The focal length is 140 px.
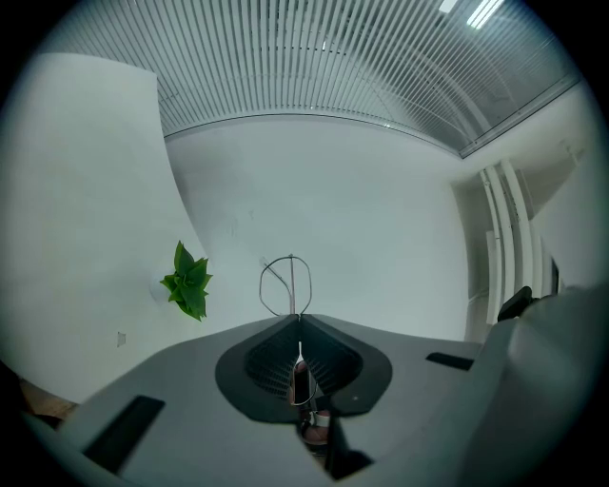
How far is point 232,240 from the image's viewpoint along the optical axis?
2.024ft

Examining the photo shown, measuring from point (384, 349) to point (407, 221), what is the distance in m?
0.86

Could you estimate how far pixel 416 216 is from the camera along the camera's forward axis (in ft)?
2.34

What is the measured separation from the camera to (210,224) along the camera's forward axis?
59.3 centimetres

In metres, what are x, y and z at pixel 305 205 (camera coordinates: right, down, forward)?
(0.002, -0.169, 0.638)

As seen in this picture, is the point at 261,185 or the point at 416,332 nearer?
the point at 261,185

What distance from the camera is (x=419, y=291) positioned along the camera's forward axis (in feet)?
2.42

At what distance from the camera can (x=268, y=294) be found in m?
0.64

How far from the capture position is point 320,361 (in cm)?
8.1

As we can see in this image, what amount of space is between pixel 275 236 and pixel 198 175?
0.45m

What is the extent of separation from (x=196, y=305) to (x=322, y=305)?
55.4cm

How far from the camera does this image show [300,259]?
65.6cm

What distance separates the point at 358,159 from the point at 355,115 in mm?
201

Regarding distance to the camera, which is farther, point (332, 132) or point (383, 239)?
point (383, 239)

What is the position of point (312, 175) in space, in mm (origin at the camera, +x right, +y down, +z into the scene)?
(32, -301, 603)

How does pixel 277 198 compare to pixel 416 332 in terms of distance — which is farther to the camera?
pixel 416 332

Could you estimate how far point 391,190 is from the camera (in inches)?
26.19
